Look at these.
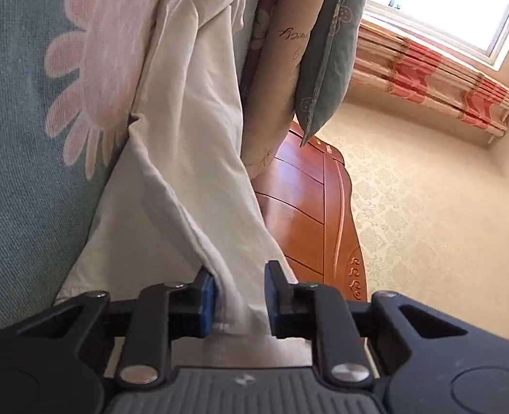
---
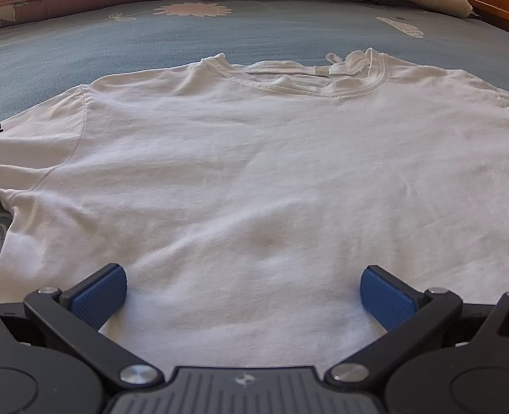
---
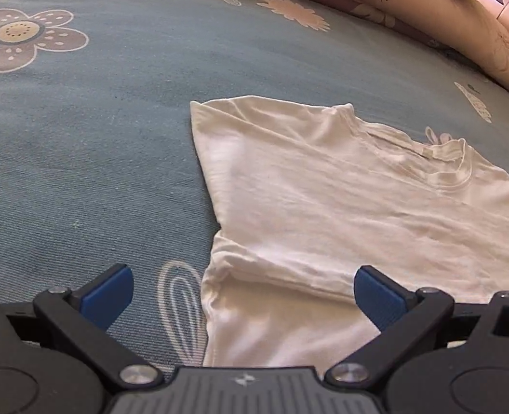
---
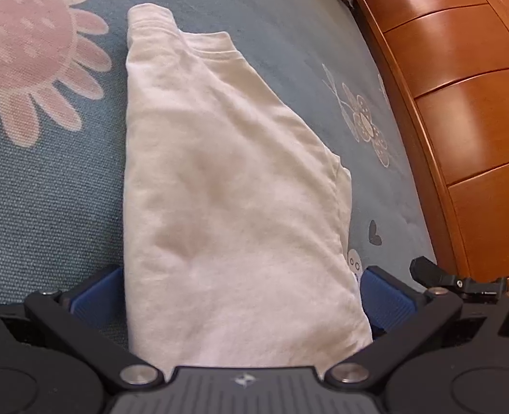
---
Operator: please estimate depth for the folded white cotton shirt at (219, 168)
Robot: I'd say 0.6ft.
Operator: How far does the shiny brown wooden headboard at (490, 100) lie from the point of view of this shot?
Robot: About 2.5ft.
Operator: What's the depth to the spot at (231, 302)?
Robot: Somewhere near 0.5ft.
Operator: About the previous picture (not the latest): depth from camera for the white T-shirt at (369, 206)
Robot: 0.9ft, roughly.
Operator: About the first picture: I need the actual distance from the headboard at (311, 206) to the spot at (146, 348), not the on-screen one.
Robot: That's roughly 4.9ft.
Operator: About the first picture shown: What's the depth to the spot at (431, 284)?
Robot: Maybe 5.1ft.
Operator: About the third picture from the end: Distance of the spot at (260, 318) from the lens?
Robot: Roughly 0.4ft.
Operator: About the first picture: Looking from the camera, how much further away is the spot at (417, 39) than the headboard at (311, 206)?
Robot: I'd say 1.9ft.
